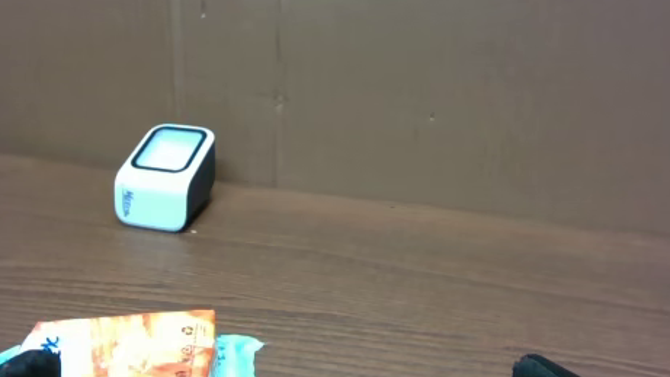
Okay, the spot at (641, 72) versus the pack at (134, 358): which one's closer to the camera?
the pack at (134, 358)
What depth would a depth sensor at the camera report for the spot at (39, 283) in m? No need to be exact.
0.41 m
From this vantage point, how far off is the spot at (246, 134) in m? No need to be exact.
0.63 m
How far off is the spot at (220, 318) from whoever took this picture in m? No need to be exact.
0.39 m
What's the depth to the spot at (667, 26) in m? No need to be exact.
0.52 m
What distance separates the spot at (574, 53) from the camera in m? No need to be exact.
0.54 m
